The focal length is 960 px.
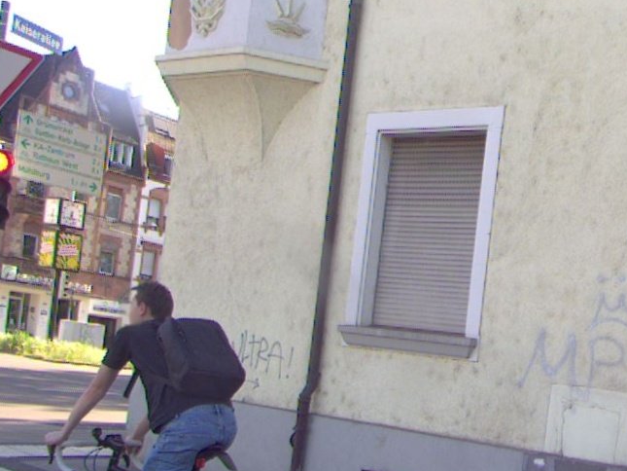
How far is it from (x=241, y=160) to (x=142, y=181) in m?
62.0

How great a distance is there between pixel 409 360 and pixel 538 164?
2.01 metres

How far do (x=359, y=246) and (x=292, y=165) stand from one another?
1241 mm

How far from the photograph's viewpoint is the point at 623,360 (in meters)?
7.02

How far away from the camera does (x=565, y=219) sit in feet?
25.0

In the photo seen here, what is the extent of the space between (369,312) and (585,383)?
7.97 ft

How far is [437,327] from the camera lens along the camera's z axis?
8.53 meters

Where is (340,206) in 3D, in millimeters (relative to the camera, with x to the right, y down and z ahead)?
(278, -260, 9317)

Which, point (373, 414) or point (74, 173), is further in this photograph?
point (74, 173)

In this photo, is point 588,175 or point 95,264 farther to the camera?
point 95,264

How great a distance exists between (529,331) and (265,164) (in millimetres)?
3581

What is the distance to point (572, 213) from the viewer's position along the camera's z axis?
297 inches

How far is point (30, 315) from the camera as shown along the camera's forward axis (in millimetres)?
66485

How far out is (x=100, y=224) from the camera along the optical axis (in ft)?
229

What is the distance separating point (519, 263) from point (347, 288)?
188 cm

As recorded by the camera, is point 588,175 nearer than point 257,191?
Yes

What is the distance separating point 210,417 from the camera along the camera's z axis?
4428 millimetres

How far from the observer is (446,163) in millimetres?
8774

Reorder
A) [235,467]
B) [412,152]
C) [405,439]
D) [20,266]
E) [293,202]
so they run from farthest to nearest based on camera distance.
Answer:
[20,266]
[293,202]
[412,152]
[405,439]
[235,467]

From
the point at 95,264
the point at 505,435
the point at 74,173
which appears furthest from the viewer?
the point at 95,264

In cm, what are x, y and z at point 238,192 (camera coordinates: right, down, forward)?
(-71, -41, 1038)

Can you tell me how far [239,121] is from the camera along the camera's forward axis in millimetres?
10346

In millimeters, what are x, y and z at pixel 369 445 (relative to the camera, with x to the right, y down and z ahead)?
(490, 1779, 8547)
